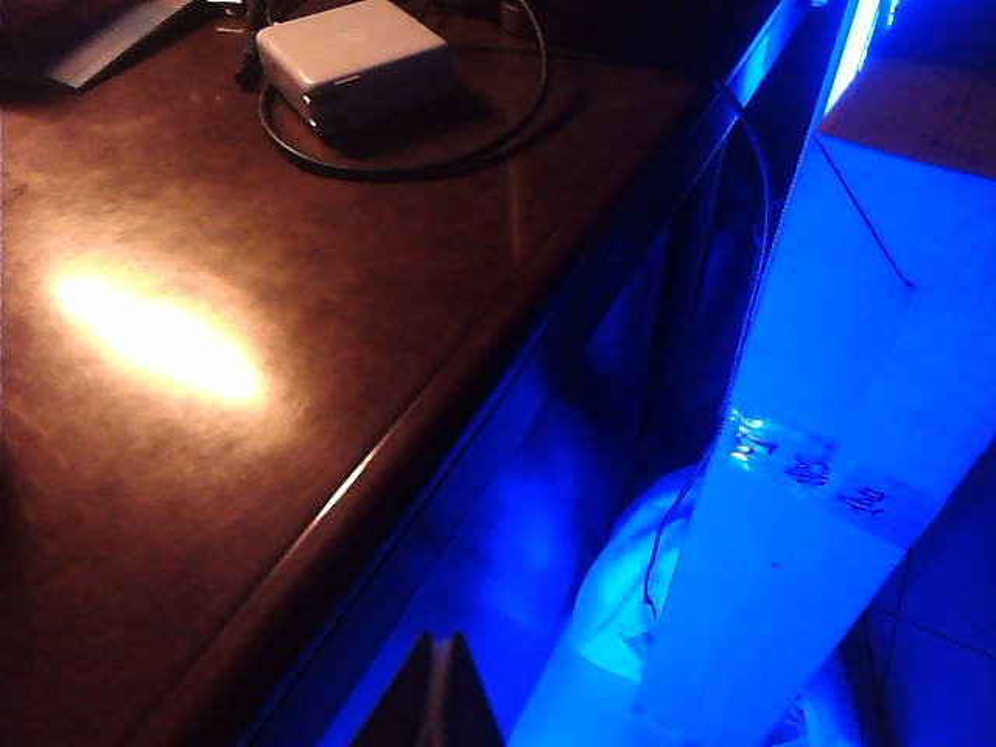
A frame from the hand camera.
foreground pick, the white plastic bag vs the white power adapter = white power adapter
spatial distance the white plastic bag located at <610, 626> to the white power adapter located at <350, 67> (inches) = 29.0
